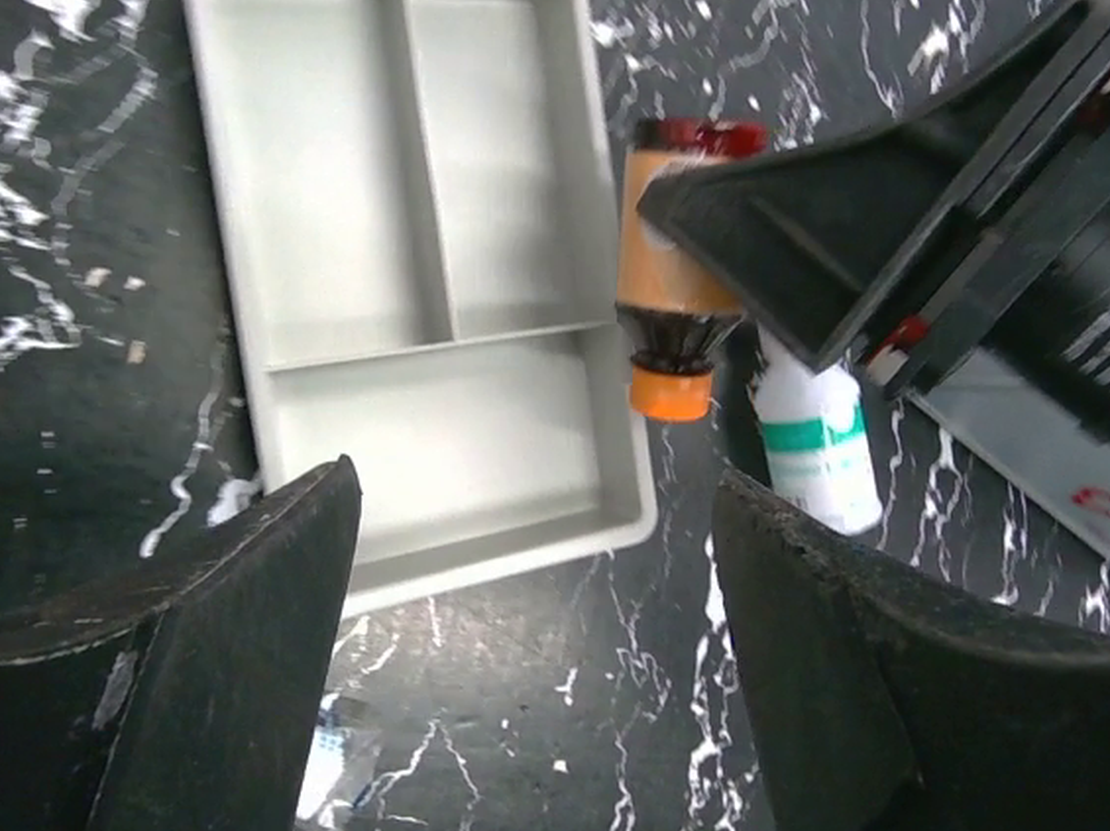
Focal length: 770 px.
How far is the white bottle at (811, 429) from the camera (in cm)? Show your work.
Real span ≈ 4.3 cm
Edge pixels: (763, 438), (862, 420)
Span in the image = √((862 − 763)² + (438 − 420)²) = 101 px
Distance from the camera = focal length × real span ÷ span in the image = 770 × 4.3 ÷ 101 = 32.8 cm
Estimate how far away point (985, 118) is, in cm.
17.2
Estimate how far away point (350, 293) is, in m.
0.29
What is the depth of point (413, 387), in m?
0.30
